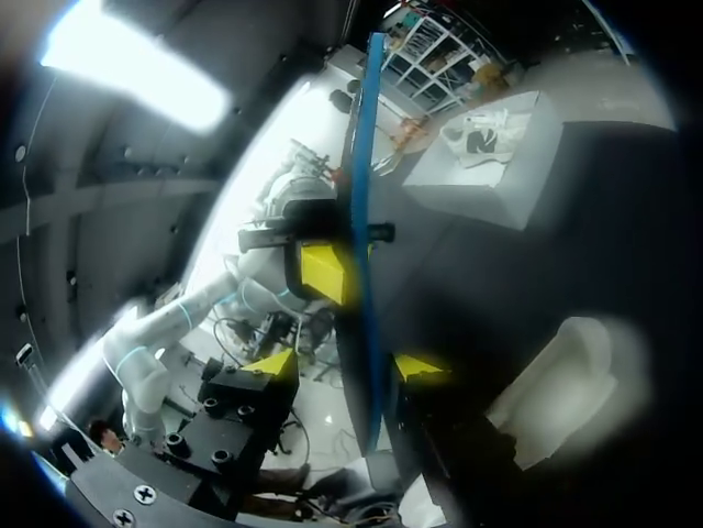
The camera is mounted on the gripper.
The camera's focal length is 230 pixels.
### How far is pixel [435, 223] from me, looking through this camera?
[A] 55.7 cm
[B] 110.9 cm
[A] 55.7 cm

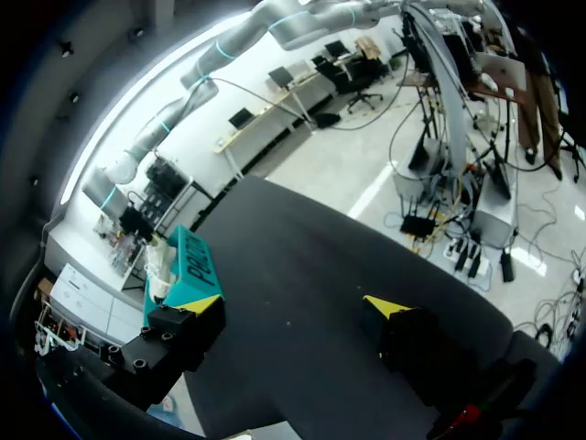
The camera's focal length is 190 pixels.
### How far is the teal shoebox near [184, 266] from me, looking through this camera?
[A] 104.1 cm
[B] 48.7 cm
[B] 48.7 cm

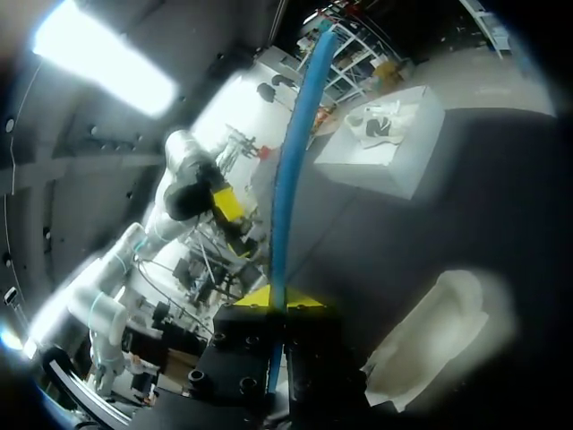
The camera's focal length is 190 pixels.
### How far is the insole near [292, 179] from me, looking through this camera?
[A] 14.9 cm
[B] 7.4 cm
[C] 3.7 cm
[B] 7.4 cm

